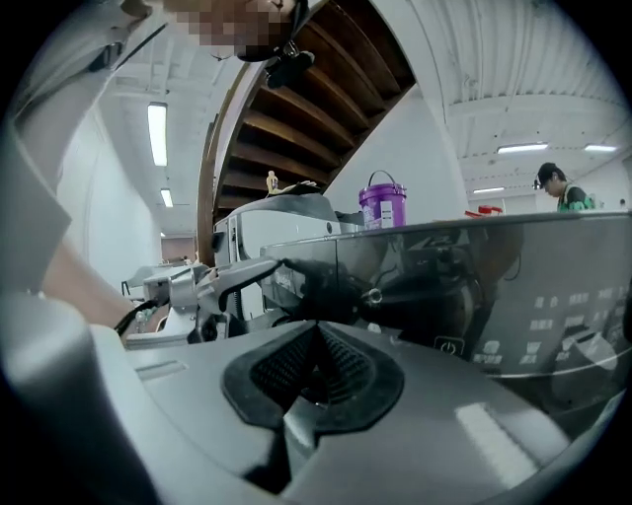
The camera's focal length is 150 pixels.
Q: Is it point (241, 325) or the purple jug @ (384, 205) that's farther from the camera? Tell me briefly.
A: The purple jug @ (384, 205), it's more distant.
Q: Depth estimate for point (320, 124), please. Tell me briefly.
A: Around 111 centimetres.
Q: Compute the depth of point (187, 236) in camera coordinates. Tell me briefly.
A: Depth: 534 centimetres.
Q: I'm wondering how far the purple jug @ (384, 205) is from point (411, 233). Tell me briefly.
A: Estimated: 40 centimetres.
